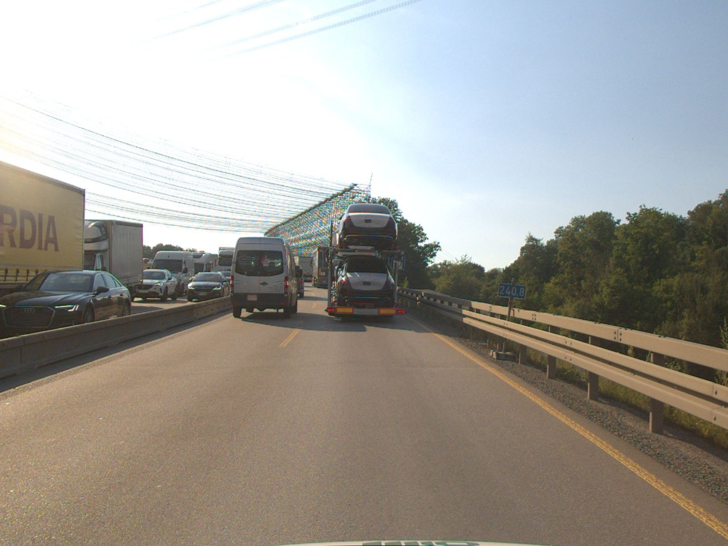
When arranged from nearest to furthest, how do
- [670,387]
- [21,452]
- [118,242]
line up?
1. [21,452]
2. [670,387]
3. [118,242]

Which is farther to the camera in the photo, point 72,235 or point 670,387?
point 72,235

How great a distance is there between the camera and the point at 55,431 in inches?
278

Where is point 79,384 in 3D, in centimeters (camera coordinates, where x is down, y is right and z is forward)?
(142, -379, 988)

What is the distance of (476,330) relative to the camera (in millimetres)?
18481

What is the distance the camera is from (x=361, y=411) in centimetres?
812

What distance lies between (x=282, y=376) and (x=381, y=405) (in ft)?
8.83

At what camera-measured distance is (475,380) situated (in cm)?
1060

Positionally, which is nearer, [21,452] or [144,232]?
[21,452]

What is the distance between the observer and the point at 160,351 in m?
14.3

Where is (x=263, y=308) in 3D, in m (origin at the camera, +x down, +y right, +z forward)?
(1.10, -3.25, 23.84)

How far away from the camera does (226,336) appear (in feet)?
57.9

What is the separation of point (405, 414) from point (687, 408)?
294 cm

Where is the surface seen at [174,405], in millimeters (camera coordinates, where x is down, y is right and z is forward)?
(1447, -2174, 8470)

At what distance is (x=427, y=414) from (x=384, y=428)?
946 mm

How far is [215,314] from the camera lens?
26.9 m

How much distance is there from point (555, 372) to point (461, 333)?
931cm

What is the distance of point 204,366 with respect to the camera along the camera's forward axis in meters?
12.0

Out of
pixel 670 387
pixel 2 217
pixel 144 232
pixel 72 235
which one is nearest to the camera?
pixel 670 387

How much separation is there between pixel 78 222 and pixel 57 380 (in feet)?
48.8

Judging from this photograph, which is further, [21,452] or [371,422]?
[371,422]

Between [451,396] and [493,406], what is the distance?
0.71 metres

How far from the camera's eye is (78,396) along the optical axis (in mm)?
8904
